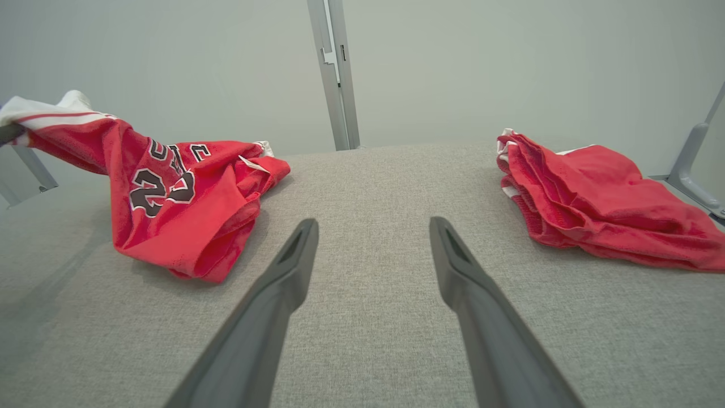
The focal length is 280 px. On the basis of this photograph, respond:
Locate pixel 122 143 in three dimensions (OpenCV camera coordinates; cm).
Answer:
(-25.7, -6.5, 29.2)

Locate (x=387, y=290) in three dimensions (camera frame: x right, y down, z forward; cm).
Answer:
(2.1, 6.9, 22.0)

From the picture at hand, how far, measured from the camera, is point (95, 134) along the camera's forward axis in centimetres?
28.2

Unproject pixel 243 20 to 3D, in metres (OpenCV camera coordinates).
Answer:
(-0.277, -0.431, 0.643)

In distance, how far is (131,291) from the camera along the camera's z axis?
246 millimetres

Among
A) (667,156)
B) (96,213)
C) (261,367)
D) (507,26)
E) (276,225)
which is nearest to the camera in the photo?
(261,367)

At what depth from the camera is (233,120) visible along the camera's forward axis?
778mm

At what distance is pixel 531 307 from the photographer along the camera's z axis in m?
0.197

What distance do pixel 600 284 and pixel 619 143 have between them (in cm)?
82.3

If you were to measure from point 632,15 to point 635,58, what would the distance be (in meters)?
0.105

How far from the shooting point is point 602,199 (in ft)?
0.760

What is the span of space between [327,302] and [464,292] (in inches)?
6.34

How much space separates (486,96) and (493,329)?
785mm

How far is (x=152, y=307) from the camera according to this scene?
23.1 centimetres

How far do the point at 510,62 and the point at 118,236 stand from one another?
0.819 meters

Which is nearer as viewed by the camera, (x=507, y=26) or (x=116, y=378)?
(x=116, y=378)

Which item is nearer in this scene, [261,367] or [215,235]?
[261,367]

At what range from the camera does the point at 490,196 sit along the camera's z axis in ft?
1.005

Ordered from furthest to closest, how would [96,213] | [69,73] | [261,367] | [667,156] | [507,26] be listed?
[667,156]
[69,73]
[507,26]
[96,213]
[261,367]

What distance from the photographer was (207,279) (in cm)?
22.7

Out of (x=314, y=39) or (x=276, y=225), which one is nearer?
(x=276, y=225)

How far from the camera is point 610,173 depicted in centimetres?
27.4

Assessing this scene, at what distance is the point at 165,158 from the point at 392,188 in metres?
0.275
